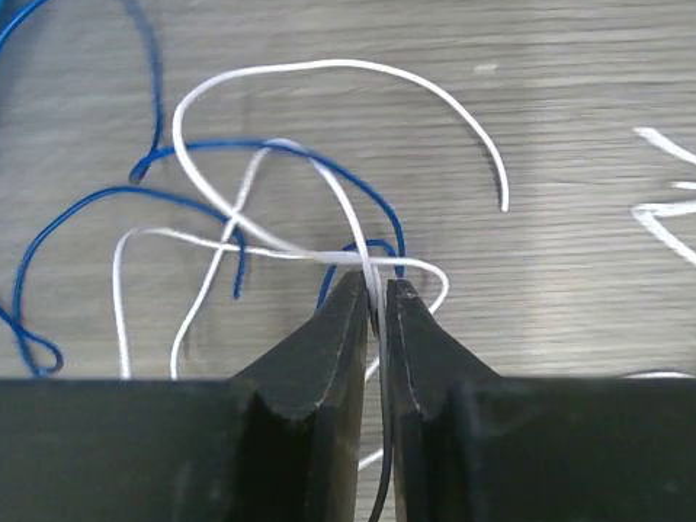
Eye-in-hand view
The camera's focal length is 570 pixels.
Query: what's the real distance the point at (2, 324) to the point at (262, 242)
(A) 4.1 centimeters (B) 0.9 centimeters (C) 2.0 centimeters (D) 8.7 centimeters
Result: D
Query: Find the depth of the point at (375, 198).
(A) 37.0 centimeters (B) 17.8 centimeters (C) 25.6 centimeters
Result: B
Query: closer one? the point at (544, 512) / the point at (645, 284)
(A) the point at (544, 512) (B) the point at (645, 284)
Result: A
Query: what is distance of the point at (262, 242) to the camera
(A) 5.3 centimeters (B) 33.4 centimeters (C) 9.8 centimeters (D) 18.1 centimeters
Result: D
